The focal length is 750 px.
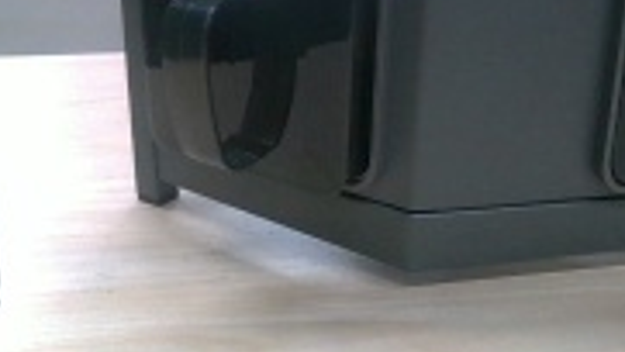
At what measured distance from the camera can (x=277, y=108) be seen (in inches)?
7.46

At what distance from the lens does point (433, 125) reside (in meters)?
0.188

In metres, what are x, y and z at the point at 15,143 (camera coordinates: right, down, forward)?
(-0.124, -0.014, 0.307)

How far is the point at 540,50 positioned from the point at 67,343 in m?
0.137

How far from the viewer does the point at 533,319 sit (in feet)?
0.662

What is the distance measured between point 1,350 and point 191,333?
0.148 ft

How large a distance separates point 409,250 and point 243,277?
0.048 meters

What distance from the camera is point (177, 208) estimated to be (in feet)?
0.841

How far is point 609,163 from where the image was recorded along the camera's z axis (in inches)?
8.18

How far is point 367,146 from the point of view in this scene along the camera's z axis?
19.2 centimetres

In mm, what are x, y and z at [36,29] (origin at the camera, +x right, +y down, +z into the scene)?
(-574, -305, 1509)

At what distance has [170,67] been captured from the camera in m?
0.172

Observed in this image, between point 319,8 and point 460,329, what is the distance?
0.088 m

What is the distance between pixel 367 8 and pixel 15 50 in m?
1.498

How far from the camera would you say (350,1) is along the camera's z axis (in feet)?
0.559

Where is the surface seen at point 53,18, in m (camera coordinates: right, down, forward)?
(-0.539, -0.326, 1.510)

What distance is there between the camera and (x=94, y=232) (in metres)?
0.237

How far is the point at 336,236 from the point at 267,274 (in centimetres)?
2.3
